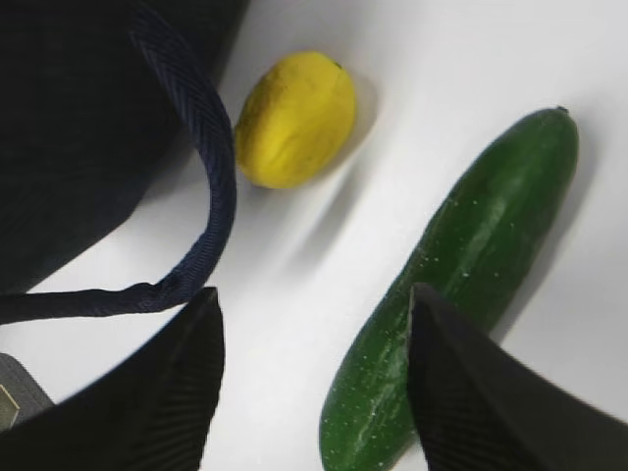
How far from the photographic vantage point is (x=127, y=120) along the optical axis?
22.7 centimetres

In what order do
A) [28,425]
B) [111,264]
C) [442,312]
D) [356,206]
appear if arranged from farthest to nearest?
1. [111,264]
2. [356,206]
3. [442,312]
4. [28,425]

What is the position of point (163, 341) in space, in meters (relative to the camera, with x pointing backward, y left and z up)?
(-0.090, 0.029, -0.023)

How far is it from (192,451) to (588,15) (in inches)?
8.32

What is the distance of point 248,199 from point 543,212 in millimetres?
162

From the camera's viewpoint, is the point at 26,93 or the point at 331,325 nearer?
the point at 26,93

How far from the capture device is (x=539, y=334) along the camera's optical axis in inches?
8.05

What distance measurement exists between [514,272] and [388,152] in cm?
8.9

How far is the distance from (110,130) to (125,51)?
3.8 cm

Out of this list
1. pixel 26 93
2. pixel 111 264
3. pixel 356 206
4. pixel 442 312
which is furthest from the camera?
pixel 111 264

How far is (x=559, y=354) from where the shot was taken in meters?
0.20

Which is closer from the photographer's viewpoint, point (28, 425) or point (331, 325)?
point (28, 425)

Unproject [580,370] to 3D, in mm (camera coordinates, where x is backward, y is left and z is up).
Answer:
(-197, -107, -62)

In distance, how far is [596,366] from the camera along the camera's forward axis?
194 millimetres

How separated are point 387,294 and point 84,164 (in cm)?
14.8

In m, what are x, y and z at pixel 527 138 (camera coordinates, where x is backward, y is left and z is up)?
(-0.180, -0.079, 0.029)

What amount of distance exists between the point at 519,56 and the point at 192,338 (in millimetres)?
186

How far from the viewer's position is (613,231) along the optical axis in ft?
0.63

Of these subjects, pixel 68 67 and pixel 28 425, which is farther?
pixel 68 67

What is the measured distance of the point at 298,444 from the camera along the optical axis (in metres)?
0.26

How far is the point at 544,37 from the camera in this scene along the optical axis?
0.20 meters

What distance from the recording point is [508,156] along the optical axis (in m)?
0.18

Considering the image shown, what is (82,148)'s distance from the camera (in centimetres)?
21.2
